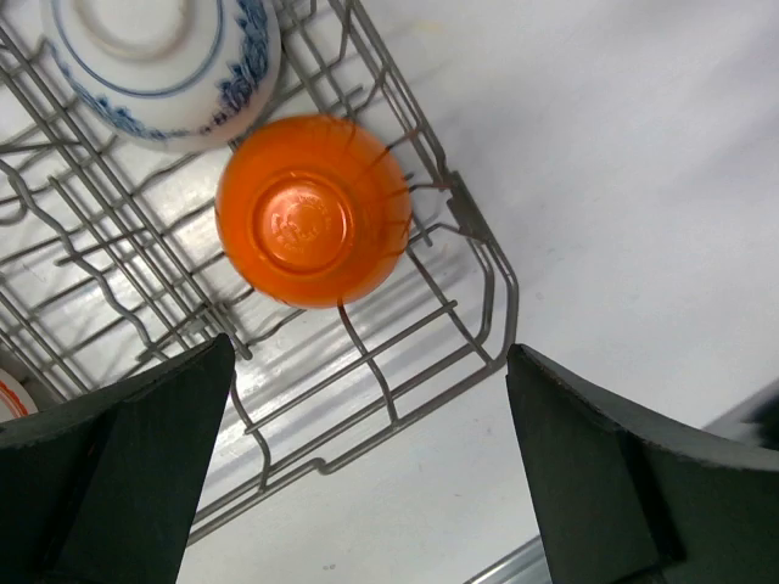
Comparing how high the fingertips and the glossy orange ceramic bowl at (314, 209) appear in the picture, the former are lower.
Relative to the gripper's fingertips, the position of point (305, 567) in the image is lower.
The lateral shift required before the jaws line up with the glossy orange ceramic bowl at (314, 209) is 3.2 cm left.
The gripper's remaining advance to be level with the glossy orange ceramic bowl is 10.2 cm.
